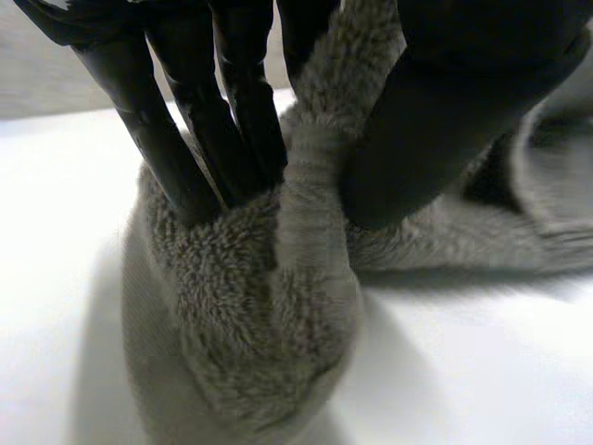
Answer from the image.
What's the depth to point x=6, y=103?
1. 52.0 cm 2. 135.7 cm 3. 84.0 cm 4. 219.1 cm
1

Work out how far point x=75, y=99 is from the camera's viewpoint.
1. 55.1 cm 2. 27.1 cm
1

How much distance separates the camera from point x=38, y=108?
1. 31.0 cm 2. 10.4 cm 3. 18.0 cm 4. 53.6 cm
4

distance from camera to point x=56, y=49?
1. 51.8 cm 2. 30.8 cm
1

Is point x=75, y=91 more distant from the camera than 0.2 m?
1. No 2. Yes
2

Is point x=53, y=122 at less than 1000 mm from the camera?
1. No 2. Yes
2

